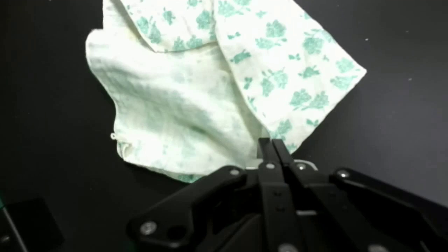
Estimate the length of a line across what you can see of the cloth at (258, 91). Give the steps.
Physical size ≈ 18.8 cm
Endpoints: (107, 91), (349, 91)
Apparent size = 349 - 107 = 242 px
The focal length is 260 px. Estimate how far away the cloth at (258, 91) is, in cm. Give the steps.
Distance from the camera = focal length × physical size / apparent size = 260 × 18.8 / 242 = 20.2 cm
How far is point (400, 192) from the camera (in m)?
0.107
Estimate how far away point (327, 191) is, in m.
0.100
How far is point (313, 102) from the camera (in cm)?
18.2
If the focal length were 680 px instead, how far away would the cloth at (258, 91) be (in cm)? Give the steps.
Distance from the camera = focal length × physical size / apparent size = 680 × 18.8 / 242 = 52.8 cm
